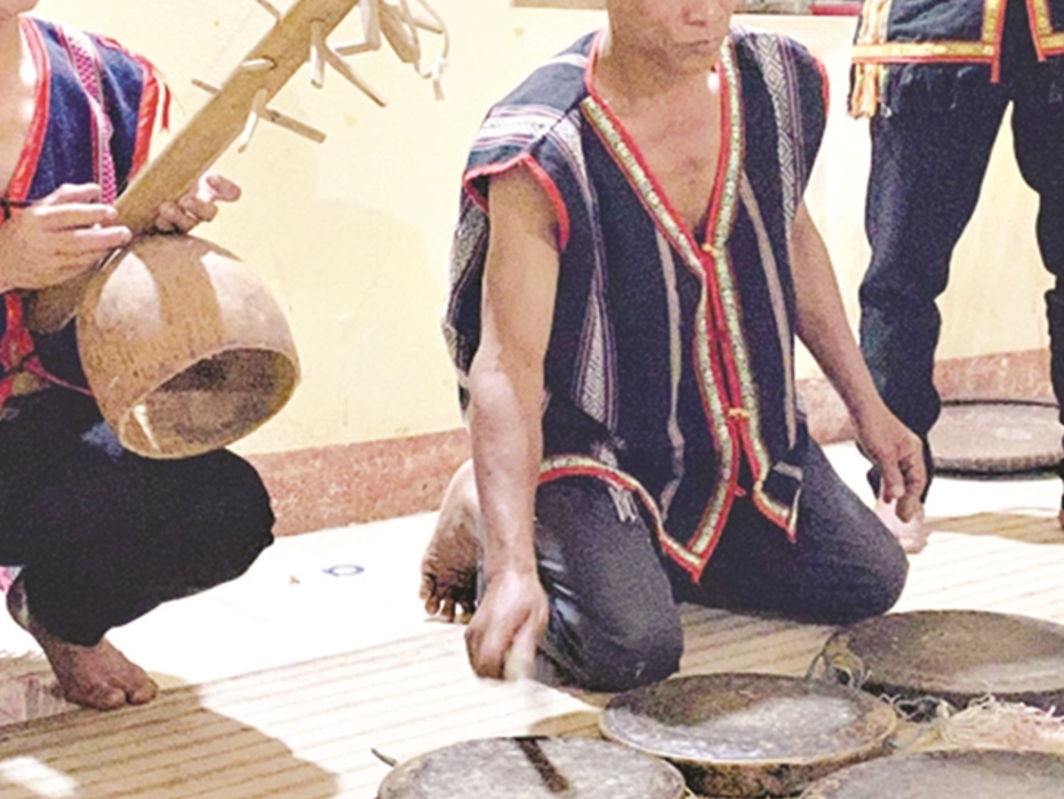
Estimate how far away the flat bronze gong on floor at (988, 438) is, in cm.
409.8
